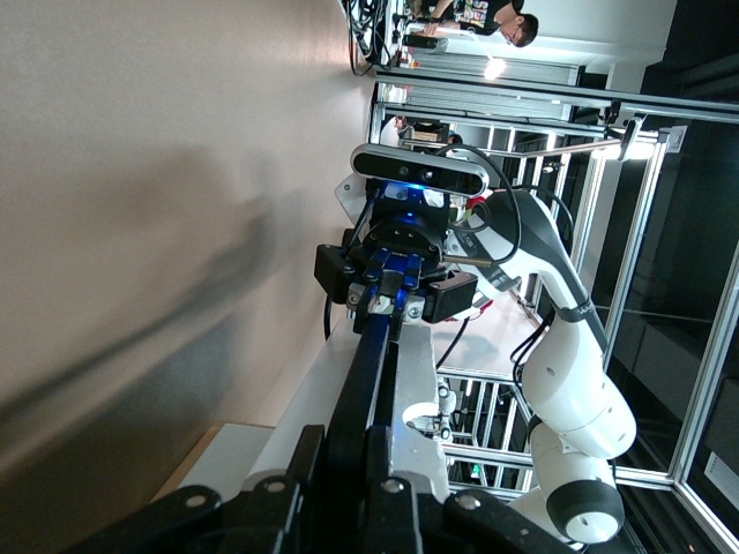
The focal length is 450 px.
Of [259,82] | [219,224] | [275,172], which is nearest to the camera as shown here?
[219,224]

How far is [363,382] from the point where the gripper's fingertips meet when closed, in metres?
0.028

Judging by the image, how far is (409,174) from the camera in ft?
1.169

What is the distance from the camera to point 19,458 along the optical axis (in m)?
0.202

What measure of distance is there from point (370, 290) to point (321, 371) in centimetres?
6.6

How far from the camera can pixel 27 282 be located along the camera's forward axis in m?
0.194

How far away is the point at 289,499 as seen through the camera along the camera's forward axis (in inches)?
4.42

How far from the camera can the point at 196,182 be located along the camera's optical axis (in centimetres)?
33.9

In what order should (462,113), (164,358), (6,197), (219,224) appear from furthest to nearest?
(462,113) → (219,224) → (164,358) → (6,197)

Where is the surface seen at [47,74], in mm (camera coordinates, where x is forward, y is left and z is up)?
(192, 141, 90)

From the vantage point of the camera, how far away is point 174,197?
0.309 meters

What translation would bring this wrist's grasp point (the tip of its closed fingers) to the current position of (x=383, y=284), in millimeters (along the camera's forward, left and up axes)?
(134, -18, 61)

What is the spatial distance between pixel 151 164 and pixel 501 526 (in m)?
0.275

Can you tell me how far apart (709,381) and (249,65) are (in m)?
1.655

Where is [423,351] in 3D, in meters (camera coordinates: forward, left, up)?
(0.274, -0.031, -0.043)

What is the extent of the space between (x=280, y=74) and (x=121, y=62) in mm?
293

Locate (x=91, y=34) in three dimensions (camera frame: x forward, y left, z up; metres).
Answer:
(0.214, 0.136, 0.120)

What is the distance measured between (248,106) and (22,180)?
0.267 meters

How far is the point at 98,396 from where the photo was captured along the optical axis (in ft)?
0.826

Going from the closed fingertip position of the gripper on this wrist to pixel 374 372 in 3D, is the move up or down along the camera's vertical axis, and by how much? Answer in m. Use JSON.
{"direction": "up", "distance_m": 0.024}

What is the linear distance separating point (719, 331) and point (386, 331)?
1589 mm

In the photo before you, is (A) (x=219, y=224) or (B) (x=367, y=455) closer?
(B) (x=367, y=455)

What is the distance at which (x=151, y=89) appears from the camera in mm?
267

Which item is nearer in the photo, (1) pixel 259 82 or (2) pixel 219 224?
(2) pixel 219 224

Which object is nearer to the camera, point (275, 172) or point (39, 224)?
point (39, 224)

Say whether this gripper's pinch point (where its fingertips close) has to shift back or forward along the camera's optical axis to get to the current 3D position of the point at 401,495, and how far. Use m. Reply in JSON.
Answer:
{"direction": "back", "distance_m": 0.052}

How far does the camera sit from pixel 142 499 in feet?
1.029
